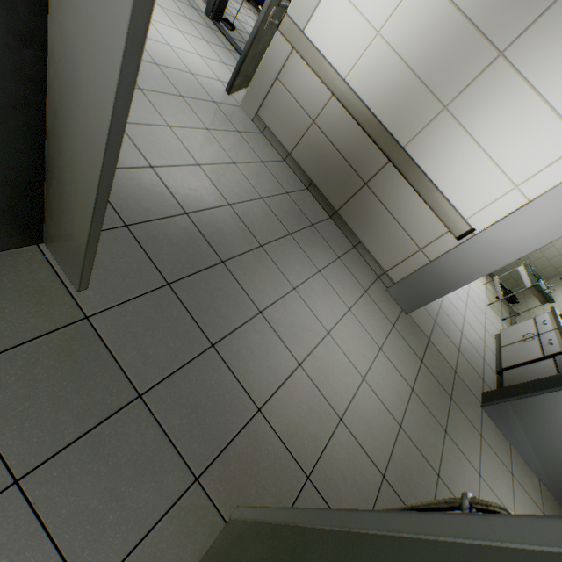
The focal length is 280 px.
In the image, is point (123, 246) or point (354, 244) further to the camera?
point (354, 244)

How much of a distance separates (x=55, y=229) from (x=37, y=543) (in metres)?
1.28

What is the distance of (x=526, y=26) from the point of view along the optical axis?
2.24m

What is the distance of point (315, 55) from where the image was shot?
10.2ft

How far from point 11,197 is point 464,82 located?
3.45m

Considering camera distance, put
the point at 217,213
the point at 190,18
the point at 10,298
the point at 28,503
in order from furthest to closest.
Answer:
the point at 190,18
the point at 217,213
the point at 10,298
the point at 28,503

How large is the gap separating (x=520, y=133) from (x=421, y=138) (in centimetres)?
79

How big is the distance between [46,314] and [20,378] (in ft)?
1.02

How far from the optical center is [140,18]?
668mm

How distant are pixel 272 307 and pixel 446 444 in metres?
2.15

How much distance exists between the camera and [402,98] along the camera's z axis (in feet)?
9.37

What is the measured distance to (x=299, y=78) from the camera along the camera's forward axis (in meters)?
3.36

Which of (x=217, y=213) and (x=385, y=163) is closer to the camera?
(x=217, y=213)

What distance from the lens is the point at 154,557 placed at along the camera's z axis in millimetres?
1172

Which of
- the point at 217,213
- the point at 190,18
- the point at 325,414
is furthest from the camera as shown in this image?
the point at 190,18

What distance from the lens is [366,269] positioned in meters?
3.57

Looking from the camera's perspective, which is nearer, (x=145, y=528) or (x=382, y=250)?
(x=145, y=528)

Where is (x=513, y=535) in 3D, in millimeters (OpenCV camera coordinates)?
(469, 513, 567)

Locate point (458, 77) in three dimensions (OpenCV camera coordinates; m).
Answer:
(1.62, -1.86, 2.56)

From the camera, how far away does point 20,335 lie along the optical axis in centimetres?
129

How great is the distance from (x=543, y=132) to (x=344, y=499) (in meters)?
3.27

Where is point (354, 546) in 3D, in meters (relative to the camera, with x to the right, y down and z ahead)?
(0.21, 0.75, 0.80)

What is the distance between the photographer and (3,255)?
1.42 meters
